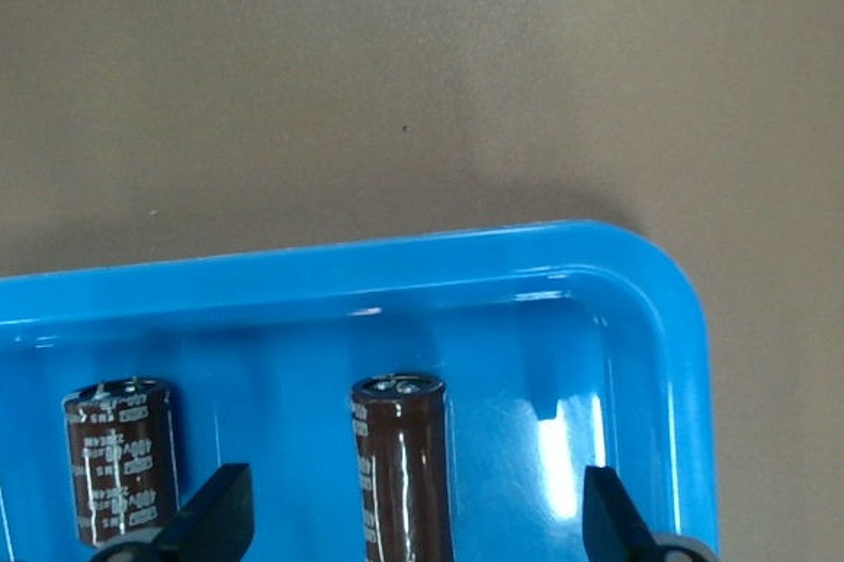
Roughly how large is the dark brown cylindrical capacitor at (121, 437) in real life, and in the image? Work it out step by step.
Real span: about 4.6 cm
Endpoints: (115, 381), (131, 530)
Span in pixels = sqrt((131 - 115)^2 + (530 - 381)^2) = 150 px
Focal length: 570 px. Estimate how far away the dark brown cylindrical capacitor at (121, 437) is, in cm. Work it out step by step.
Distance = focal length * real span / span in pixels = 570 * 4.6 / 150 = 17.5 cm
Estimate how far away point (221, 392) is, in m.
0.193
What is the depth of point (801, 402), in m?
0.187
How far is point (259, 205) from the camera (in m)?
0.188
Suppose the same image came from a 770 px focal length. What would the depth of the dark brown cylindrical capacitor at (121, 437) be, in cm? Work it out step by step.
Distance = focal length * real span / span in pixels = 770 * 4.6 / 150 = 23.6 cm
